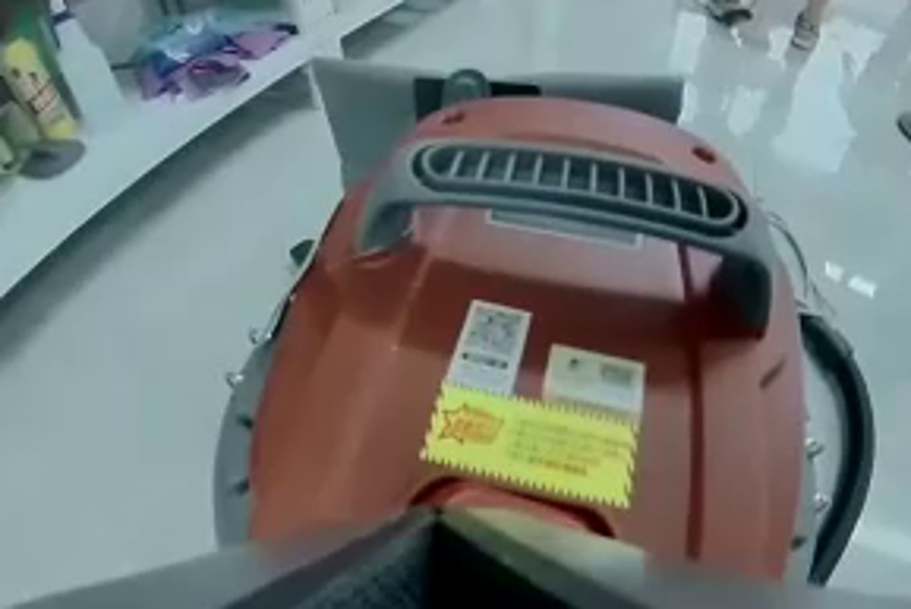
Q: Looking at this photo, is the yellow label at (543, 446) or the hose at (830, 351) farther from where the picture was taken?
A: The hose.
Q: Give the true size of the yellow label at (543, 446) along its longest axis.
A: 6.1 centimeters.
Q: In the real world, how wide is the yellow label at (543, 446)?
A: 2.6 centimeters.
